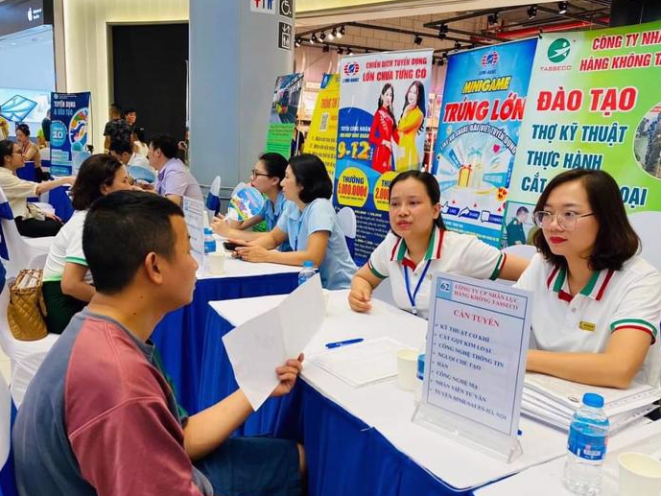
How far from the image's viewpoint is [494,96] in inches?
121

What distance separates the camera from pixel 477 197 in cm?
314

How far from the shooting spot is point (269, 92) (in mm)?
5090

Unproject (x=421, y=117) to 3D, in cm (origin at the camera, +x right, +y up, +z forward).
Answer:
(58, 83, 339)

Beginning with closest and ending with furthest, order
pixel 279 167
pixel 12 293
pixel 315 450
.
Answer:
1. pixel 315 450
2. pixel 12 293
3. pixel 279 167

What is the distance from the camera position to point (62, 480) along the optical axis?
33.6 inches

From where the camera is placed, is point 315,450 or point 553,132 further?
point 553,132

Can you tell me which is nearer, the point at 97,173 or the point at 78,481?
the point at 78,481

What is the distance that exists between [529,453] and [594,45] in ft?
7.30

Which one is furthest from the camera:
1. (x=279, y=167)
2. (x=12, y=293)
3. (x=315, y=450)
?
(x=279, y=167)

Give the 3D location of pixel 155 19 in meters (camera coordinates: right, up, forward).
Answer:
(-3.02, 3.95, 9.16)

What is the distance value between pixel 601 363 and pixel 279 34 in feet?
15.0

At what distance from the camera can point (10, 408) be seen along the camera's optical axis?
3.23ft

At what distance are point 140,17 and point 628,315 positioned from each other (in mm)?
9869

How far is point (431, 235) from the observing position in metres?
2.11

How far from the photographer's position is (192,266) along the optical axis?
1084mm

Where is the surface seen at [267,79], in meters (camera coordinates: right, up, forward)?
(-0.61, 1.61, 5.07)

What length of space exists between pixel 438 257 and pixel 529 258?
1.71 ft

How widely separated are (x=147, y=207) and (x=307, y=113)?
1058 centimetres

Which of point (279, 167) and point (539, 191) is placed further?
point (279, 167)

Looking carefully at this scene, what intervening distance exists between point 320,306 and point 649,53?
1.98 meters

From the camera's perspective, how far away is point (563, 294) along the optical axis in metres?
1.59

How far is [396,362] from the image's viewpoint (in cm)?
149
